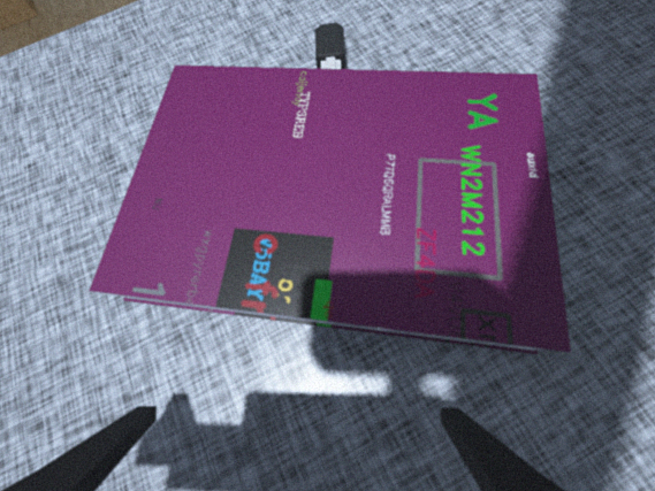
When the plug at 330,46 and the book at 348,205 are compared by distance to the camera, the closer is the book.
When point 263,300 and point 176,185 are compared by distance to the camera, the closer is point 263,300.
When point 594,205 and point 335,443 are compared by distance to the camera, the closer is point 335,443.
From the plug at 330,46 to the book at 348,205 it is 0.111 m.
